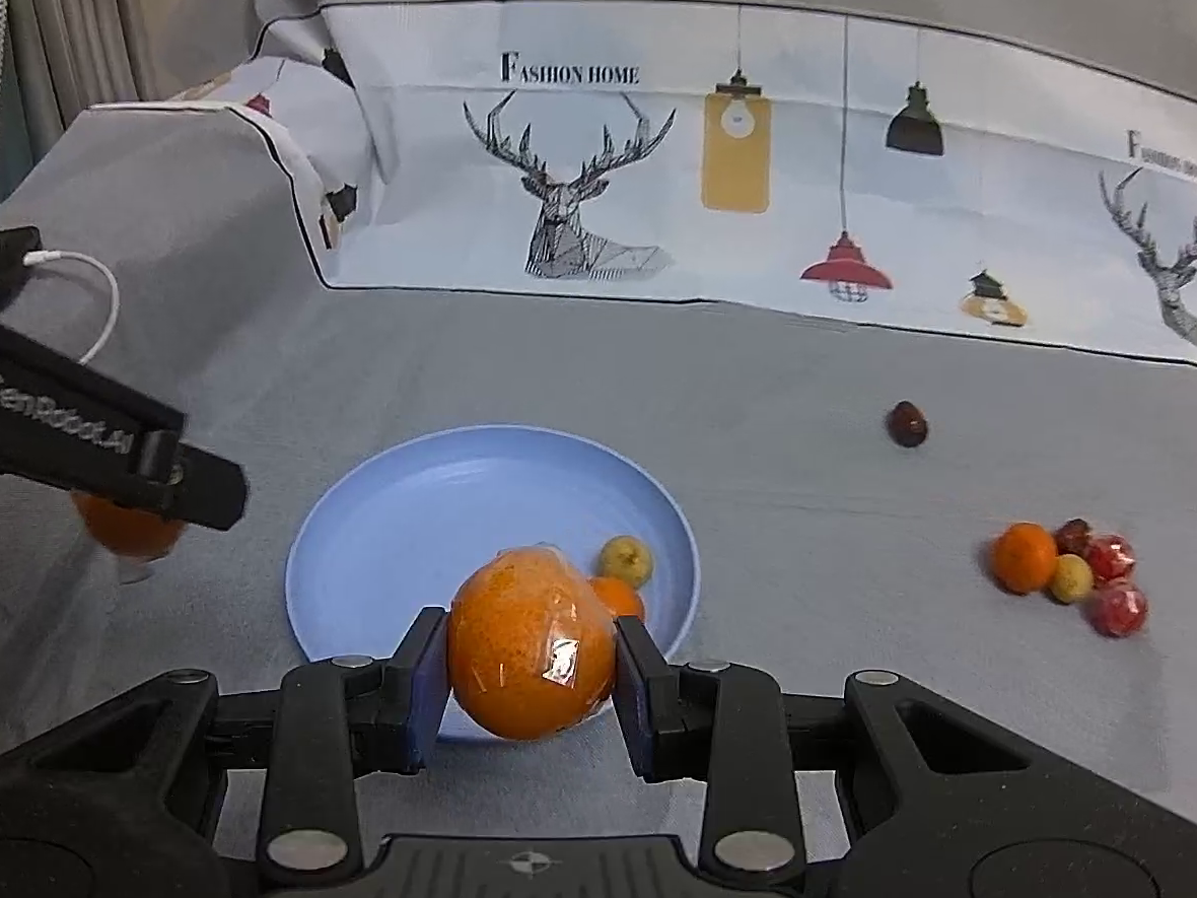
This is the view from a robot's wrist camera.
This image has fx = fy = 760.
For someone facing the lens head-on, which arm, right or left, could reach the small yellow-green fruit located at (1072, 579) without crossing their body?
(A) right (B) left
(B)
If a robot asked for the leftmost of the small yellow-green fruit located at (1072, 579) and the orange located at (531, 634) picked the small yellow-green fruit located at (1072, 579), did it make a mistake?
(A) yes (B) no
(A)
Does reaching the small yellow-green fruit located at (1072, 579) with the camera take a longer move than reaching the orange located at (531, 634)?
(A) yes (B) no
(A)
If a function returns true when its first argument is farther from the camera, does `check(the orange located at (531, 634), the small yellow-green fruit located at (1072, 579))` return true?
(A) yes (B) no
(B)
